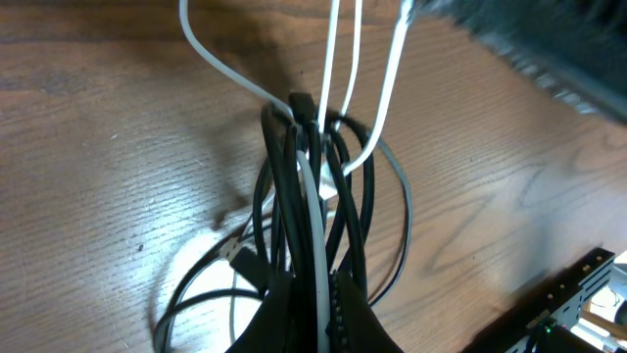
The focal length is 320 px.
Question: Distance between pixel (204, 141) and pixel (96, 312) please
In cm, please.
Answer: 11.5

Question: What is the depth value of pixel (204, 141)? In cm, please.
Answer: 18.1

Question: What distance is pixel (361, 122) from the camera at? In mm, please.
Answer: 227

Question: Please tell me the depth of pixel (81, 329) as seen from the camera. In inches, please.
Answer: 7.0

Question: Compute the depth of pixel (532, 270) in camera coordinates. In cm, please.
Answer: 41.7

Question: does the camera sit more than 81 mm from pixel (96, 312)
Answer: Yes

